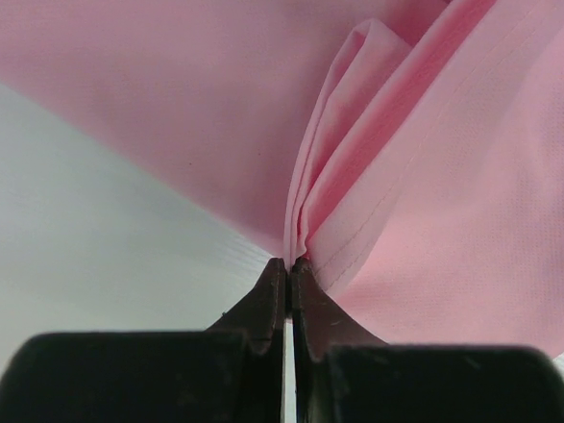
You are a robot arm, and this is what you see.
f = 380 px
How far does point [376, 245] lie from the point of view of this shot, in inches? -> 6.2in
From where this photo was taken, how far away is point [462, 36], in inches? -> 4.9in
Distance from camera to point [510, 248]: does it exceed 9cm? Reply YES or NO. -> YES
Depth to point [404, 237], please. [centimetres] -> 15.7cm
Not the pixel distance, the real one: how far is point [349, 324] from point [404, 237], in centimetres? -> 8.4cm
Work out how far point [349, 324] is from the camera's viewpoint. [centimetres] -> 8.4cm
